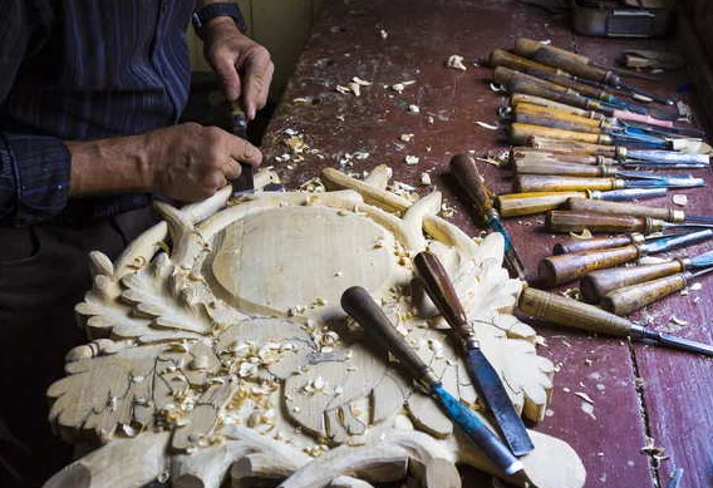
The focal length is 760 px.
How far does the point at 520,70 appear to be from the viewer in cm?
220

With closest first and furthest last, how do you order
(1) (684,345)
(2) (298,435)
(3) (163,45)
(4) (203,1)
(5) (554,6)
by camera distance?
(2) (298,435) < (1) (684,345) < (3) (163,45) < (4) (203,1) < (5) (554,6)

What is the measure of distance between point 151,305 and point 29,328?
559 millimetres

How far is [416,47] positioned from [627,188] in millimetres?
945

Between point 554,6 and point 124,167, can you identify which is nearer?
point 124,167

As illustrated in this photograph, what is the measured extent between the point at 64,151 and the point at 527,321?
862 millimetres

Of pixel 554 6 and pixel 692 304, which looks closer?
pixel 692 304

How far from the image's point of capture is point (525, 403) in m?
1.09

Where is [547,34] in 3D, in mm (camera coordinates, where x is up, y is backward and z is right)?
(686, -2495, 626)

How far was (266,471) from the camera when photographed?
1.00 metres

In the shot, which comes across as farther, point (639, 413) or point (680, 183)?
point (680, 183)

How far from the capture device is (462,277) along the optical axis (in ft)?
4.17

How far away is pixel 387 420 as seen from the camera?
3.46 feet

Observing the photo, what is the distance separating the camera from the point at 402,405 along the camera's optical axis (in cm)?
107

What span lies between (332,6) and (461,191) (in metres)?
1.32

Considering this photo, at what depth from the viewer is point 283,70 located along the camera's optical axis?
3810mm

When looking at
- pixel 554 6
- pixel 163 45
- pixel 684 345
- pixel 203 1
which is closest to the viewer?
pixel 684 345

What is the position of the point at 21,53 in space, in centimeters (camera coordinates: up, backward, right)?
(32, -125, -55)

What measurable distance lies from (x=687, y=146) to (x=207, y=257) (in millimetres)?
1189

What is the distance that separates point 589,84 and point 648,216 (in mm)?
705

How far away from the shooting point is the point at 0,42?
3.90ft

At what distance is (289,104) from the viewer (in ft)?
6.59

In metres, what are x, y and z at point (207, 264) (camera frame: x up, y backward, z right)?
(-0.03, -1.31, -0.26)
